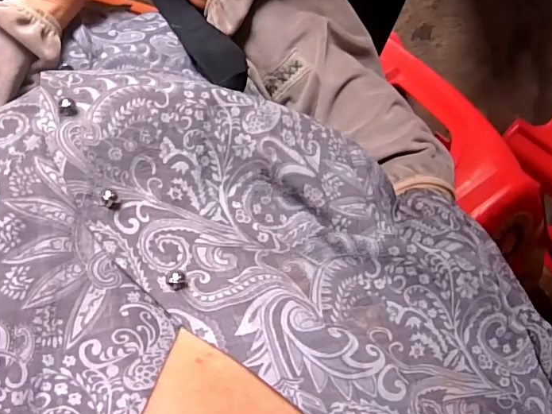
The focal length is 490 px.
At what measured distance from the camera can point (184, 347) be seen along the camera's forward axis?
0.196 meters

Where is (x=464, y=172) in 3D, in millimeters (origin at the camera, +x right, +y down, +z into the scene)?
(271, -36, 656)

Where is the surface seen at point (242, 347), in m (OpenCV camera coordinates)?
(-0.011, 0.057, 0.196)

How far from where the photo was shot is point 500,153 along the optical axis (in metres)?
0.648

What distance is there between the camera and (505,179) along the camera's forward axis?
2.012 feet

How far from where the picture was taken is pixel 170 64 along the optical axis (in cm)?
36.1

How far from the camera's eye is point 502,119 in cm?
122.3

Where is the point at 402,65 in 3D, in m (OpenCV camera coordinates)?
(0.235, -0.230, 0.821)

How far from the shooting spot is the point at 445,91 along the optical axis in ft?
2.484

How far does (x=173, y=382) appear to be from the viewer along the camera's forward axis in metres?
0.178

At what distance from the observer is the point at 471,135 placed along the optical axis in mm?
686

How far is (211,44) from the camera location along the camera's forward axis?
0.358m
